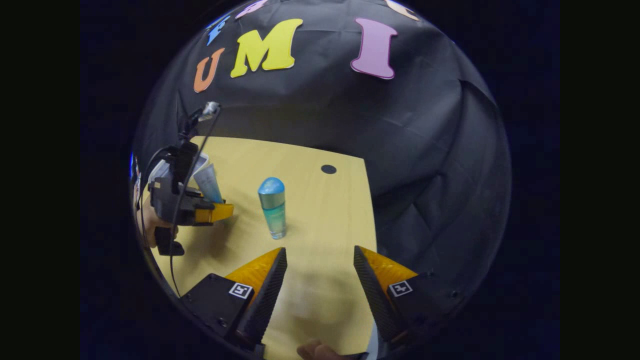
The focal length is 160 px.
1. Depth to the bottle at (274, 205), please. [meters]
The depth of the bottle at (274, 205) is 0.242 meters.
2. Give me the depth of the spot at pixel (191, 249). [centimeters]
The spot at pixel (191, 249) sits 26.6 centimeters from the camera.
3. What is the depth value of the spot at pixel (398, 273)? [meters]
The range from the camera to the spot at pixel (398, 273) is 0.095 meters.
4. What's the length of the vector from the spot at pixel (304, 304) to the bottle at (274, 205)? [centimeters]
The straight-line distance between the spot at pixel (304, 304) and the bottle at (274, 205) is 20.7 centimeters.
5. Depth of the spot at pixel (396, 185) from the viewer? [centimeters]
Measured from the camera, the spot at pixel (396, 185) is 74.6 centimeters away.
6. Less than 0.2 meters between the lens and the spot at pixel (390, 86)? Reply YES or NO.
NO
